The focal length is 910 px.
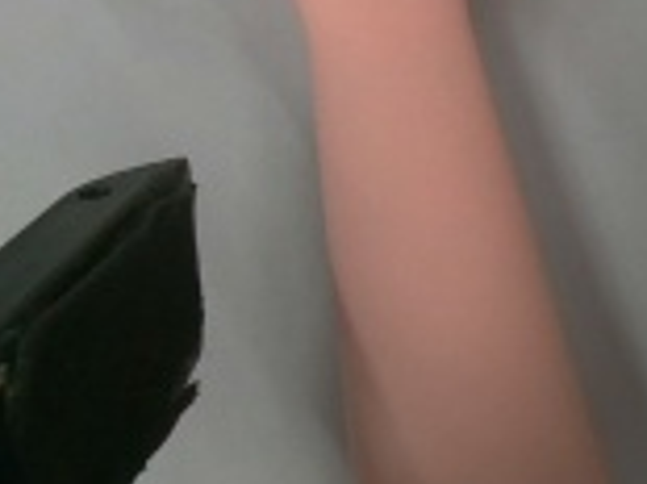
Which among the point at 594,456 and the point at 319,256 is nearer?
the point at 594,456

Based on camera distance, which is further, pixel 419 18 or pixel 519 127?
pixel 519 127

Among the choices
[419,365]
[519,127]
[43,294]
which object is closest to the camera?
[43,294]

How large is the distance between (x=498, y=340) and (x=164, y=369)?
0.104 ft

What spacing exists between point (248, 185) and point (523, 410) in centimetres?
5.3

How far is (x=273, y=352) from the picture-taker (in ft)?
0.402

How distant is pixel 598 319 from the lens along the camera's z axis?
115 mm

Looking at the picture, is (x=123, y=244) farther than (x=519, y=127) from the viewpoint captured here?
No

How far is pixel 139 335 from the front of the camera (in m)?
0.083

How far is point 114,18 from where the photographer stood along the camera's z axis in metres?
0.132

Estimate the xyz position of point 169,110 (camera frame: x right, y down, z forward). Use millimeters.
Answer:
(-21, -18, 129)

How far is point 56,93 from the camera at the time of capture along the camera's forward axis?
13.2cm

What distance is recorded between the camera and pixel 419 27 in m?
0.099

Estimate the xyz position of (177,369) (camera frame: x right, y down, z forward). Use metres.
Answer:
(-0.013, 0.012, 0.090)

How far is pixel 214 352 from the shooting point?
0.407 feet

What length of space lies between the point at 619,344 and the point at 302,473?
4.4 centimetres

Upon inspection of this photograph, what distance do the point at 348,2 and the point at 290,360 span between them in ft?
0.156

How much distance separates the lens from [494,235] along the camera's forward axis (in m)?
0.094

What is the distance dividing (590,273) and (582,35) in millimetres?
33

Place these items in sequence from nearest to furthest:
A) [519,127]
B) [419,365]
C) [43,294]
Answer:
1. [43,294]
2. [419,365]
3. [519,127]

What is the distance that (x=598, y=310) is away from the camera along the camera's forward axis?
0.115 metres

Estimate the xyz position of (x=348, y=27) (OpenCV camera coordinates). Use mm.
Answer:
(3, -24, 101)
